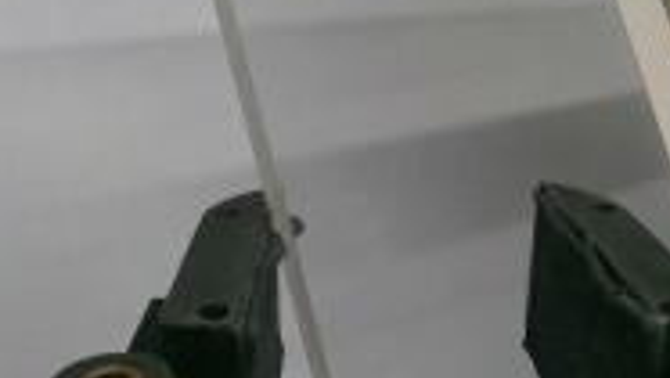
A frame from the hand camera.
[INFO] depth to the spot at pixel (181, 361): 78 mm
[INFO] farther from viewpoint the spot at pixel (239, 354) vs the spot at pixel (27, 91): the spot at pixel (27, 91)
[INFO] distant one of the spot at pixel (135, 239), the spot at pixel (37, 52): the spot at pixel (37, 52)
